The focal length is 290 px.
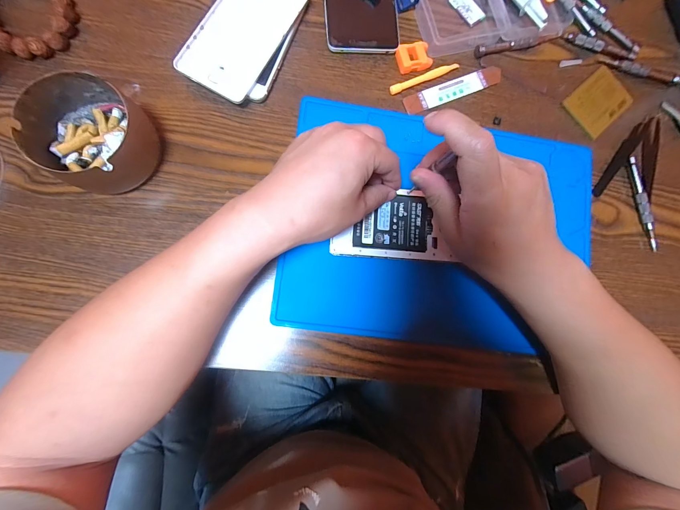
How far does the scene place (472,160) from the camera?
17.4cm

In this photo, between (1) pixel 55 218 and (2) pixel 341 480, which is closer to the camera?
(1) pixel 55 218

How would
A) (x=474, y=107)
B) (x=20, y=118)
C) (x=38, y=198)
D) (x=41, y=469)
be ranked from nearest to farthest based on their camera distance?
(x=41, y=469), (x=20, y=118), (x=38, y=198), (x=474, y=107)

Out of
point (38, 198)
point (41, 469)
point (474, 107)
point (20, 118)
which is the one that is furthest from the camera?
point (474, 107)

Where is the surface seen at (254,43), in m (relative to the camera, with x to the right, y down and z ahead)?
(-0.086, -0.213, 0.295)

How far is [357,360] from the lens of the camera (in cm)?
27.7

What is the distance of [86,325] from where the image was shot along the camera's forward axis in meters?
0.20

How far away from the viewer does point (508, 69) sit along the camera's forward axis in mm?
329

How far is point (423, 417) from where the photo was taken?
0.50 m

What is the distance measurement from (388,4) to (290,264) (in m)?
0.30

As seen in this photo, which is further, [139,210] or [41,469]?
[139,210]

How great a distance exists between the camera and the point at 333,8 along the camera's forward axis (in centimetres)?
30.8

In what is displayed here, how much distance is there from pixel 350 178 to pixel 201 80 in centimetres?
18.9

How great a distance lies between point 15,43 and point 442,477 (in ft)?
2.44

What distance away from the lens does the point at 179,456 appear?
46.8 centimetres

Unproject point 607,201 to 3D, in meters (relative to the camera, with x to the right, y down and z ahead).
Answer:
(0.297, -0.060, 0.323)

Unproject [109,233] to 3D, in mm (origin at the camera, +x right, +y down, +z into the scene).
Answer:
(-211, -19, 267)

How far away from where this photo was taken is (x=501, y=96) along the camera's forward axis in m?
0.32

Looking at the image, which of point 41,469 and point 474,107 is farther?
point 474,107

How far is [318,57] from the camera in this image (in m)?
0.31

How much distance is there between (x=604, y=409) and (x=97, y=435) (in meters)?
0.39

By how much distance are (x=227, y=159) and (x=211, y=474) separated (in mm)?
465

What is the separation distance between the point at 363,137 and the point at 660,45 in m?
0.43
